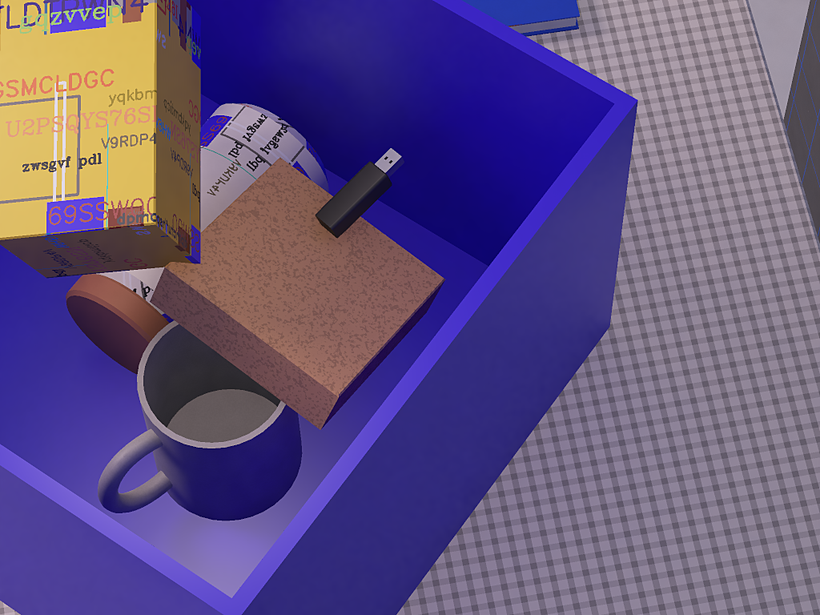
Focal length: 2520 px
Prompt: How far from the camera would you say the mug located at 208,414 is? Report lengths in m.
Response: 1.29

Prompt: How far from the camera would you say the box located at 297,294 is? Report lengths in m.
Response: 1.20

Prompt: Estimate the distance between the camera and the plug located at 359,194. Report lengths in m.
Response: 1.22

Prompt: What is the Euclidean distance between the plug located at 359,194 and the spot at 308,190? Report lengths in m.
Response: 0.03

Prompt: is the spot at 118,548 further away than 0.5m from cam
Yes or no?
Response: Yes

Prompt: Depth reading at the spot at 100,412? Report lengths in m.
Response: 1.30

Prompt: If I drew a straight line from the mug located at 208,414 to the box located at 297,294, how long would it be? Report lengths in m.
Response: 0.12

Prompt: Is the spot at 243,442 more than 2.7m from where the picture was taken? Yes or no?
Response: No

